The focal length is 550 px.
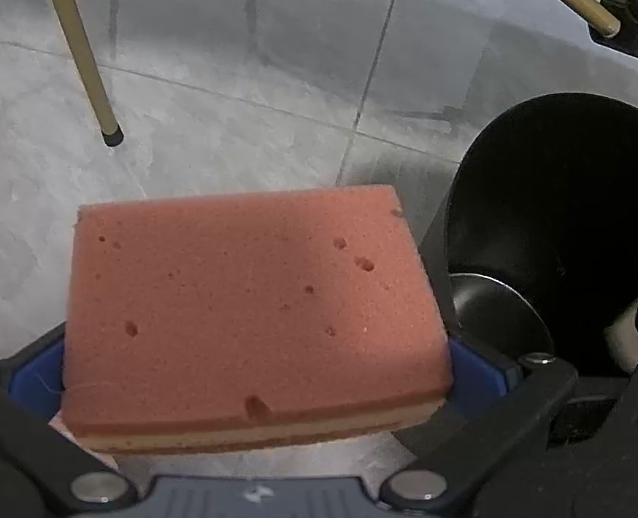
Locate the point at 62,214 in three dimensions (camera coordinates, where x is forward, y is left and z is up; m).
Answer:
(0.526, 0.268, 0.042)

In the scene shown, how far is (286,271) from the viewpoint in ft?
0.465

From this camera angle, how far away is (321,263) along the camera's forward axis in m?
0.145

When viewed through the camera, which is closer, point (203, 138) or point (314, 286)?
point (314, 286)

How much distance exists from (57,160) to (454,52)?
49.8cm

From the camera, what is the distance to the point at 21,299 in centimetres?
49.0

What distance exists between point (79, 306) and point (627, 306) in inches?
15.84

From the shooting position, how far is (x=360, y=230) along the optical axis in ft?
0.506

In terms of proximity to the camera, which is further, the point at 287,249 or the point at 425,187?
the point at 425,187

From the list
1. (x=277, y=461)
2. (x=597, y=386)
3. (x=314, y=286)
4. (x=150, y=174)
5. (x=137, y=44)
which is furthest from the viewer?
(x=137, y=44)

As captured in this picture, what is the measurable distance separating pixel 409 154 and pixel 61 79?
427 mm

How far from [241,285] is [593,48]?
2.429 feet

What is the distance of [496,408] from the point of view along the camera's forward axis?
86mm

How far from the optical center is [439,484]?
0.066 meters

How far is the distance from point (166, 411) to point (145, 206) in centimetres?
6.0

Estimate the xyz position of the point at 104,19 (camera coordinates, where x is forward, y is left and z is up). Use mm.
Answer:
(627, 279, 313)

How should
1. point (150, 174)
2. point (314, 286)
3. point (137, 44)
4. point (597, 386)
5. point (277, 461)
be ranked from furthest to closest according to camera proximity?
1. point (137, 44)
2. point (150, 174)
3. point (277, 461)
4. point (314, 286)
5. point (597, 386)

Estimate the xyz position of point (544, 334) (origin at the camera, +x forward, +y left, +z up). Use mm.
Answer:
(516, -228, -80)

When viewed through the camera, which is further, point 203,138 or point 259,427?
point 203,138

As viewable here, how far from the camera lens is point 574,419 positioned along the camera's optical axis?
0.092 m

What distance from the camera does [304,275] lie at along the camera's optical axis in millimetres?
142

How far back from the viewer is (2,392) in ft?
0.258

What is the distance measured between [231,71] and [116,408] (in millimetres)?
557
